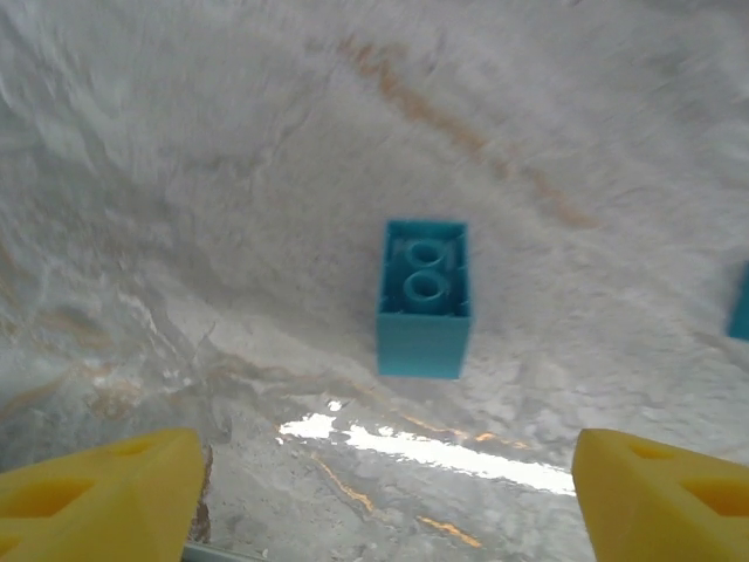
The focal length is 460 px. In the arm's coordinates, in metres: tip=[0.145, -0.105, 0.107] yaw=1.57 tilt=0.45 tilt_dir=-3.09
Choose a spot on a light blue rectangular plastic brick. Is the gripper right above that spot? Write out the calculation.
Light blue rectangular plastic brick: pixel (425, 315)
Spot straight below the gripper: (392, 376)
Error right in the picture ≈ 0.011 m
Error up in the picture ≈ 0.024 m
Picture right, in the arm's axes = (cos(yaw), sin(yaw)) = (cos(1.57), sin(1.57)) = (0.001, 1.000)
Picture up, in the arm's axes = (-sin(yaw), cos(yaw)) = (-1.000, 0.001)
Move = error right × picture right + error up × picture up = 0.011 × (0.001, 1.000) + 0.024 × (-1.000, 0.001) = (-0.024, 0.011) m
Target = tip + move = (0.145, -0.105) + (-0.024, 0.011) = (0.121, -0.094) m
Length of the move = √((-0.024)² + 0.011²) = 0.026 m
Lined up (within 0.02 m)? 0.026 ≥ 0.02, so no
